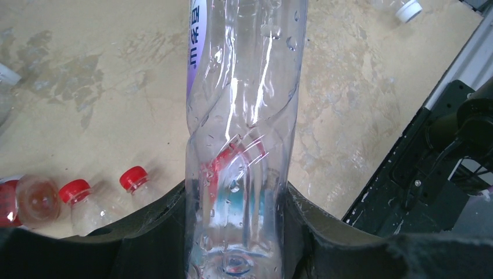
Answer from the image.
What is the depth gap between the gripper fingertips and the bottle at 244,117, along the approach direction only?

0.8 centimeters

